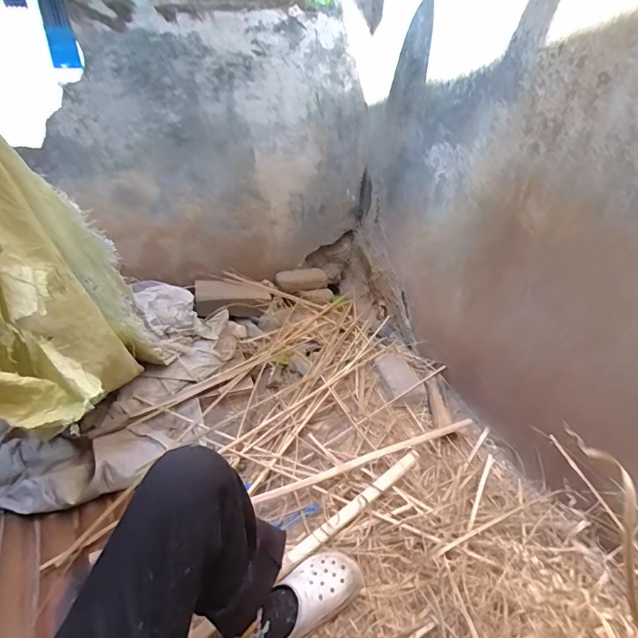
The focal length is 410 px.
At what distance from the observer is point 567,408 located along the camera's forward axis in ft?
2.841

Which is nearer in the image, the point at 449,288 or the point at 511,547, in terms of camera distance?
the point at 511,547

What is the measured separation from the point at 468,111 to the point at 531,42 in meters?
0.208

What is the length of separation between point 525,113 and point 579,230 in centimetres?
27.3

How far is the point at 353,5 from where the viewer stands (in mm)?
1230

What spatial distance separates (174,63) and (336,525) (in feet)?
4.302

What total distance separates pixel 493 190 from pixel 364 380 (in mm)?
666

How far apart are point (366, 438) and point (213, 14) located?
4.055ft

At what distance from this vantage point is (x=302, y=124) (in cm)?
140.5

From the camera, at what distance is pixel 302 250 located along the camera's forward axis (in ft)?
5.543

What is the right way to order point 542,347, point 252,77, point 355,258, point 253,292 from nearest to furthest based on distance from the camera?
1. point 542,347
2. point 252,77
3. point 253,292
4. point 355,258

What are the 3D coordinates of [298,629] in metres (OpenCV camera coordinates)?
(-0.035, 0.534, 0.702)

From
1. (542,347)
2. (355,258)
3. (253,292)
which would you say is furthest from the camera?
(355,258)

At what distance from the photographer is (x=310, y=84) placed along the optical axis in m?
1.375

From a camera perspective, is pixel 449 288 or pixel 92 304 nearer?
pixel 92 304

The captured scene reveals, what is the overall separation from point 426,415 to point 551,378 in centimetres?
40.2

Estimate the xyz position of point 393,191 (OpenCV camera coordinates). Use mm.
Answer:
(257, -438, 1406)

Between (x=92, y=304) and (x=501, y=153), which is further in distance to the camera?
(x=501, y=153)

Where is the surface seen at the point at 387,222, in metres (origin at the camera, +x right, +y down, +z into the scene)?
(0.252, -0.354, 1.497)

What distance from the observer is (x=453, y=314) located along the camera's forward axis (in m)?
1.222

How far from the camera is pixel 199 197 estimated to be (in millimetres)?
1388

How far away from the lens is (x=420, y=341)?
4.569ft

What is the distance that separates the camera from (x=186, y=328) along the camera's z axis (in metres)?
1.380
